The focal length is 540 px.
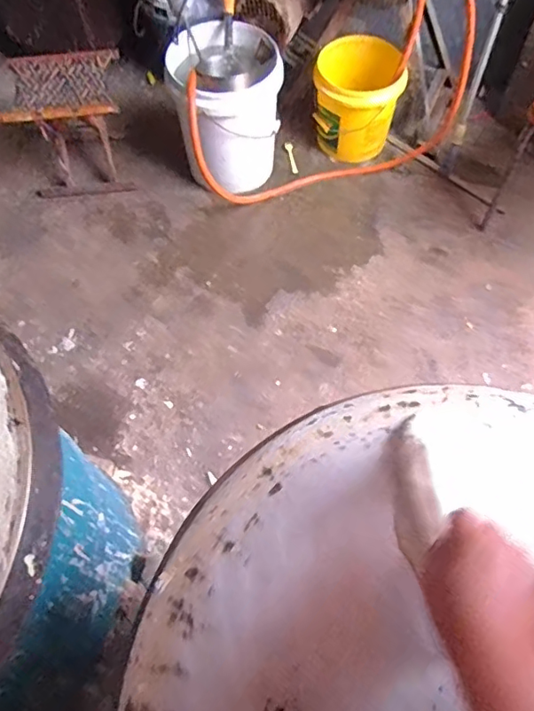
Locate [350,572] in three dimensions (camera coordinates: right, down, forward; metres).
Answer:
(0.078, 0.201, 0.495)

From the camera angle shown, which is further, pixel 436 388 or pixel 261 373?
pixel 261 373

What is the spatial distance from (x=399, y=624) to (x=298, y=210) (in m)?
1.420

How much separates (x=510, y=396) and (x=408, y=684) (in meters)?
0.310

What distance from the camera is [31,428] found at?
0.601 meters

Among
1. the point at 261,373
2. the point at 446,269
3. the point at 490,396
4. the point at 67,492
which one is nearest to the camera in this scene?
the point at 490,396

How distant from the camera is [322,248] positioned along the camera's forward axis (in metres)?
1.632

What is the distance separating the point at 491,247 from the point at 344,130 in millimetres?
585

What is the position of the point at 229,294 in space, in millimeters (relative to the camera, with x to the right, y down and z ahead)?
(-108, -174, 1550)

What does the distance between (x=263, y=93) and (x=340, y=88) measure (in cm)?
25.0

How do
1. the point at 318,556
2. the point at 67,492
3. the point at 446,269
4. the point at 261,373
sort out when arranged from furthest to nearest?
the point at 446,269 → the point at 261,373 → the point at 67,492 → the point at 318,556

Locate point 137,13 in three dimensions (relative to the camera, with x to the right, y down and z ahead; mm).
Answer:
(-410, -1078, 1731)

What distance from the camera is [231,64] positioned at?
150.5cm

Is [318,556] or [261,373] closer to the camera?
[318,556]

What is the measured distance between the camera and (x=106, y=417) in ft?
4.499

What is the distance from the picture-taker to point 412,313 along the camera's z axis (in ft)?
5.014

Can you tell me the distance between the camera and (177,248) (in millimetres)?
1611

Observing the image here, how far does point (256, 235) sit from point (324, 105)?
0.433 m

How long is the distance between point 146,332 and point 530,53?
4.754ft

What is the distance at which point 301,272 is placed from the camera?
158.7 cm

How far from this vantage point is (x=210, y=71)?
1406mm

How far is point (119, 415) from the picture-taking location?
1.371 m

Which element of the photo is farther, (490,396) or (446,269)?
(446,269)
